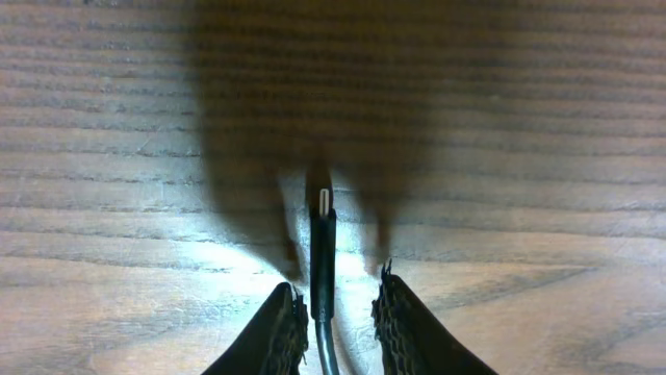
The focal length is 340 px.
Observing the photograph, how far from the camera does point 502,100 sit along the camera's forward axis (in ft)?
0.274

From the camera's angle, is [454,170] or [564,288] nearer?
[454,170]

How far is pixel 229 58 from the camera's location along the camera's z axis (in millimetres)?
75

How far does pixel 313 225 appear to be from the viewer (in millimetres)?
94

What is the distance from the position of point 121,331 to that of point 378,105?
0.107 meters

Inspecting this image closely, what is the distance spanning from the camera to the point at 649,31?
7.8 cm

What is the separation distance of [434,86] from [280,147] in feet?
0.133

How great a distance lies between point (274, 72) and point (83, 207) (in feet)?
0.203

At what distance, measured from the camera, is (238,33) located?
0.073 meters

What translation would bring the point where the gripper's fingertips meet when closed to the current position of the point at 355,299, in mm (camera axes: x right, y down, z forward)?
(8, 2, 14)

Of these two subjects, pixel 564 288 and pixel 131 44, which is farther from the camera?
pixel 564 288

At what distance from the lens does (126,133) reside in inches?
3.17

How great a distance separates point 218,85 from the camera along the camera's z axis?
0.255ft

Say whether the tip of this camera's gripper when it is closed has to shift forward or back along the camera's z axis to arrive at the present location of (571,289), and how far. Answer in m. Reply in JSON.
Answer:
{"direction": "forward", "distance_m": 0.019}

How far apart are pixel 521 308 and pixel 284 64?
111 mm

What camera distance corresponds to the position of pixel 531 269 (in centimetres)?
10.8

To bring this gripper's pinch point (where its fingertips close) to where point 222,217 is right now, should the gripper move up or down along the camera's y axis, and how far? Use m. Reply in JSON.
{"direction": "up", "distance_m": 0.026}

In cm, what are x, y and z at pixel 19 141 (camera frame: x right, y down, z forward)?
(-7.4, -1.1, 7.9)

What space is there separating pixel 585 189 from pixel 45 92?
0.461 ft

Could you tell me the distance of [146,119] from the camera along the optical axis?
0.079m

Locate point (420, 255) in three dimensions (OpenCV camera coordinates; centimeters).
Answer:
(2.8, 2.1, 10.3)

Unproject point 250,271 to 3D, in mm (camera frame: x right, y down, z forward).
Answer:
(-24, 26, 101)

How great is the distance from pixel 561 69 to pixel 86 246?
0.433 ft

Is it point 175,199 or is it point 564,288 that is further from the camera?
point 564,288

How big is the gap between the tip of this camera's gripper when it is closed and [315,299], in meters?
0.009
